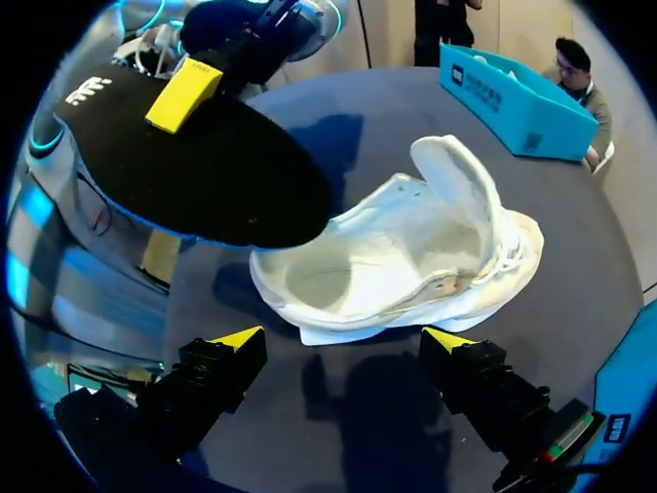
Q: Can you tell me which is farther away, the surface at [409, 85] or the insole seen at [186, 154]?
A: the surface at [409, 85]
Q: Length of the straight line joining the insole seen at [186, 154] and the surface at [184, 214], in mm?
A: ~30 millimeters
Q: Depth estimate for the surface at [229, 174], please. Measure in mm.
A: ~82 millimeters
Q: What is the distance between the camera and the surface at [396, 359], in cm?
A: ~18.9 centimeters
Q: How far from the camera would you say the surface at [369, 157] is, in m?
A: ~0.323 meters
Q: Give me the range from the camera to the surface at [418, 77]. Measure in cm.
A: ~48.9 centimeters
